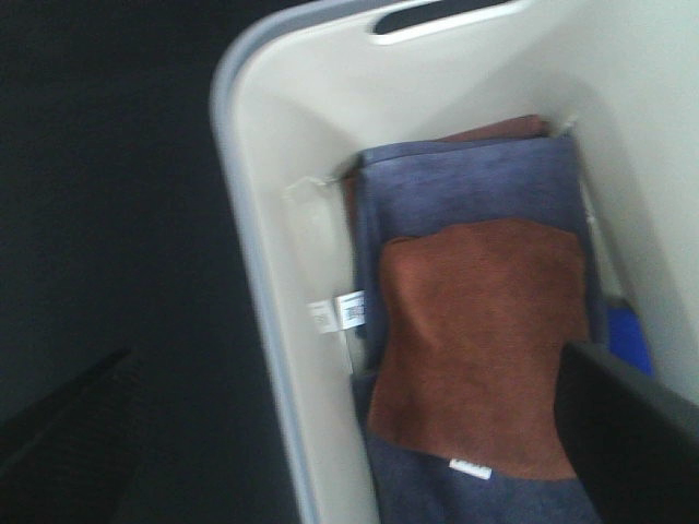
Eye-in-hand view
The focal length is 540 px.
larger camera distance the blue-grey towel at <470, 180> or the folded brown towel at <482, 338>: blue-grey towel
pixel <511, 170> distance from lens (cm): 41.8
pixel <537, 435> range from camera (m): 0.316
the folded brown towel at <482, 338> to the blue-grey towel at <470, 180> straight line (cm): 13.6
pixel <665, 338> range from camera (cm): 37.3
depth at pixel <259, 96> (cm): 28.7
